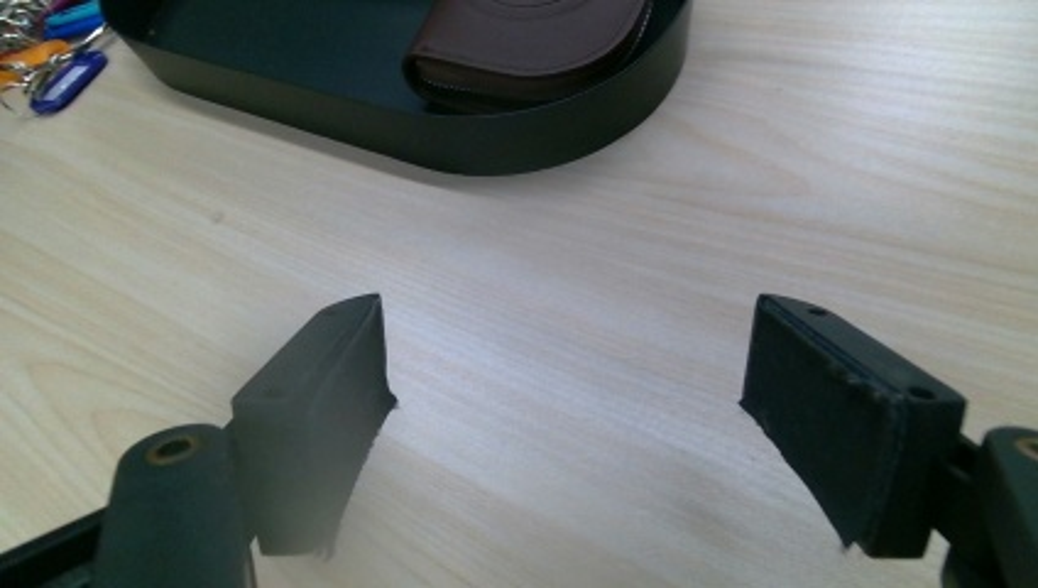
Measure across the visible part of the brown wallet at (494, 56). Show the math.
True span: about 8.3 cm
Endpoints: (407, 56), (630, 56)
Apparent span = 630 - 407 = 223 px
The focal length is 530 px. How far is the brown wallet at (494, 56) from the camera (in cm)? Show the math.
Distance = focal length * true span / apparent span = 530 * 8.3 / 223 = 19.7 cm
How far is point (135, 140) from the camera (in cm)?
24.7
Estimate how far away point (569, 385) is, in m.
0.16
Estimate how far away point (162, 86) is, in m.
0.26
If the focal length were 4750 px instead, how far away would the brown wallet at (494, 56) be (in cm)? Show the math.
Distance = focal length * true span / apparent span = 4750 * 8.3 / 223 = 176.8 cm
